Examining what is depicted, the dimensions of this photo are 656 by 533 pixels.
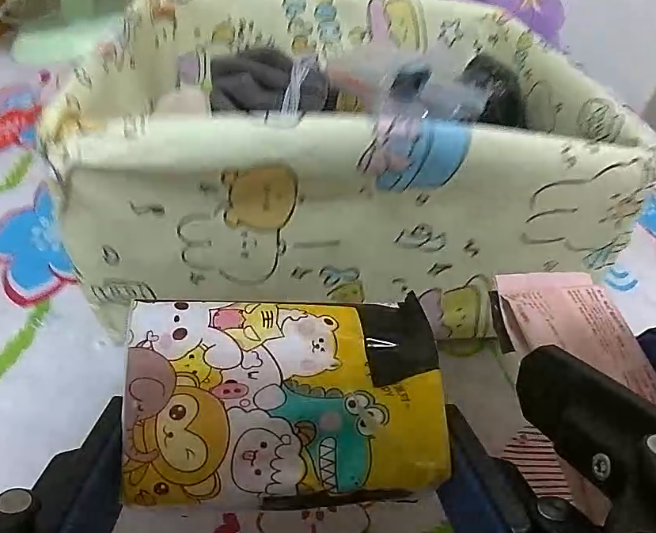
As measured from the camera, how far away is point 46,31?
391mm

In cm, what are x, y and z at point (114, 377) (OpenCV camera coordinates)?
(-8.0, 4.2, 16.8)

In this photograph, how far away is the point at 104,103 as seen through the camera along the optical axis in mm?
144

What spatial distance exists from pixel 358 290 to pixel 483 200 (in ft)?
0.162

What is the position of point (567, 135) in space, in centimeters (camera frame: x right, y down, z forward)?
(10.0, -5.4, 18.0)

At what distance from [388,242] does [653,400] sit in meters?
0.090

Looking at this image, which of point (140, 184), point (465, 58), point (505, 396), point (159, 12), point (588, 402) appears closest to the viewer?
point (588, 402)

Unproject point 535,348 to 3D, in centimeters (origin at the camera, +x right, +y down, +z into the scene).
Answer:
(4.8, 1.8, 10.4)

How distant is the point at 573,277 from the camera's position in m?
0.133

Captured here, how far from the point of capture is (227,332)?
0.360 feet

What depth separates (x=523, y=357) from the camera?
0.115 metres

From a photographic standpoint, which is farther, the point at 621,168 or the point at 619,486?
the point at 621,168

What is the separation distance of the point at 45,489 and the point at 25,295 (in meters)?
0.149

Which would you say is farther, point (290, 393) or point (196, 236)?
point (196, 236)

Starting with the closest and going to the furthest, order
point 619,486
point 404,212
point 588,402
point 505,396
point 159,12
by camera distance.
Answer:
point 619,486
point 588,402
point 404,212
point 505,396
point 159,12

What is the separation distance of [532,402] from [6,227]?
0.251m

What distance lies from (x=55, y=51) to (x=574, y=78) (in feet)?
1.406

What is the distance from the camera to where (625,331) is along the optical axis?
0.394ft

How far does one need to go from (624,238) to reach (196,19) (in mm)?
219

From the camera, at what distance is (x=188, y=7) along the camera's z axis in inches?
8.43

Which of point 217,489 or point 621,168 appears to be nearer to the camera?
point 217,489

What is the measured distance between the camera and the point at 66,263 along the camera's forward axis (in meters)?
0.205

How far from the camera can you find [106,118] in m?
0.144
